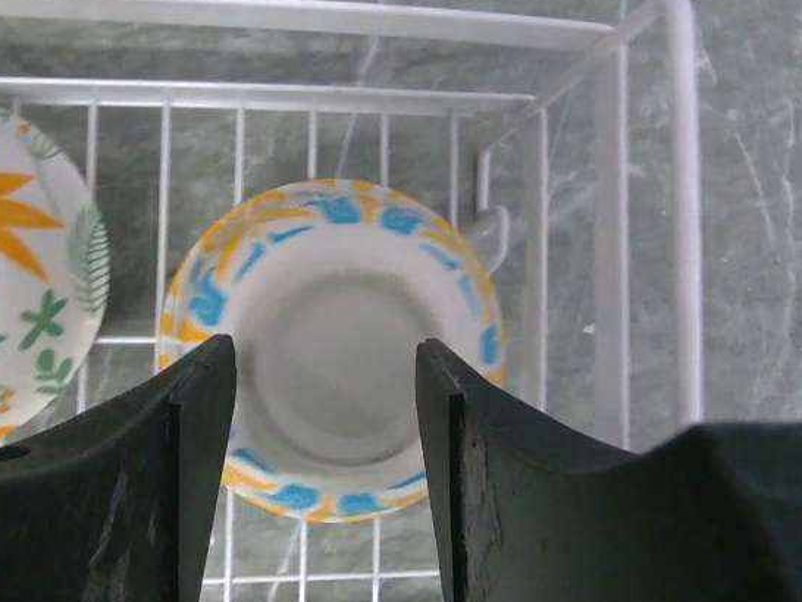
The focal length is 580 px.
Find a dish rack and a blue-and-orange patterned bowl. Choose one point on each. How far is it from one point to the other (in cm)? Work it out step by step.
Dish rack: pixel (598, 47), depth ≈ 15.8 cm
Blue-and-orange patterned bowl: pixel (328, 275), depth ≈ 15.7 cm
Gap in the image plane ≈ 9.7 cm
Depth gap = 15.8 - 15.7 = 0.1 cm
Straight-line distance = √(gap in the image plane² + depth gap²) = √(9.7² + 0.1²) = 9.7 cm
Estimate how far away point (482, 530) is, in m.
0.080
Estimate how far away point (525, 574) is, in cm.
6.6
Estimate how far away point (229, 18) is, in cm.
15.3
